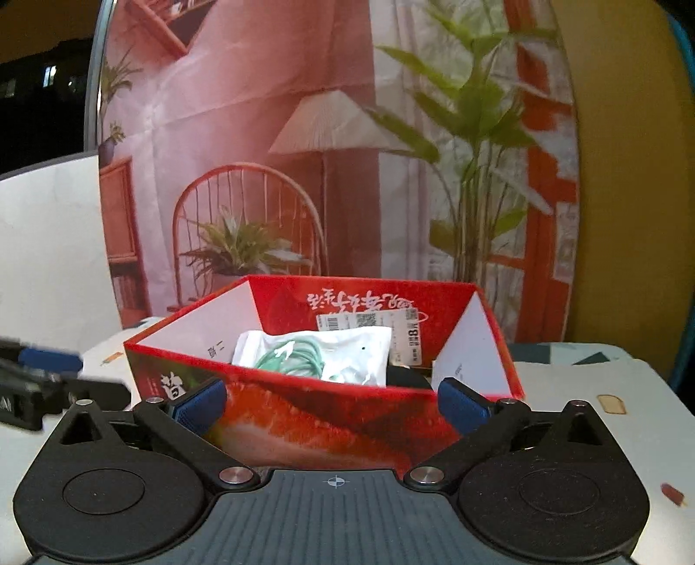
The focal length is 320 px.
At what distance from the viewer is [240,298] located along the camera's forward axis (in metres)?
0.422

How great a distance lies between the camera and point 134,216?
769 millimetres

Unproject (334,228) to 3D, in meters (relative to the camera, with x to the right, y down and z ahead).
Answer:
(-0.002, -0.148, 0.635)

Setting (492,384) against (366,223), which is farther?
(366,223)

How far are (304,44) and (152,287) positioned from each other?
29.27 inches

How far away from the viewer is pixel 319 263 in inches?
26.29

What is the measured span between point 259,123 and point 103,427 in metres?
0.685

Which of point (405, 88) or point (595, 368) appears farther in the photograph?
point (405, 88)

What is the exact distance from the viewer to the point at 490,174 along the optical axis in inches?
20.29

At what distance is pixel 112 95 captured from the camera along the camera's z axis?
26.34 inches

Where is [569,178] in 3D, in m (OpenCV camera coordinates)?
(0.444, -0.237, 0.464)

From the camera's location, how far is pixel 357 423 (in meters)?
0.190

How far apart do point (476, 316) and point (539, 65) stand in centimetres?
54.2

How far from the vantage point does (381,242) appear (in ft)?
2.034

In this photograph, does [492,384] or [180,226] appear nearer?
[492,384]

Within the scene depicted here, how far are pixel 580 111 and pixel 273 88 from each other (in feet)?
2.058

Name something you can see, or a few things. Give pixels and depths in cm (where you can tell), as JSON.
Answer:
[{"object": "bagged green cable", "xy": [304, 359]}, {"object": "red cardboard box", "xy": [347, 417], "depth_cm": 19.0}]

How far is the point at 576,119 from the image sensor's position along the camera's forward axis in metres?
0.417
